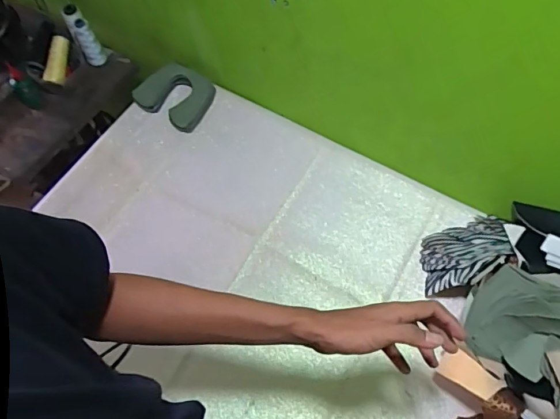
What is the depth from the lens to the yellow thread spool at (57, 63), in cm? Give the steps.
Opposite edges: (64, 37), (52, 83)
True span across the line of sight: about 10.7 cm
Apparent span = sqrt((64 - 52)^2 + (83 - 37)^2) = 48 px
Focal length: about 460 px
Depth = focal length * true span / apparent span = 460 * 10.7 / 48 = 102.5 cm
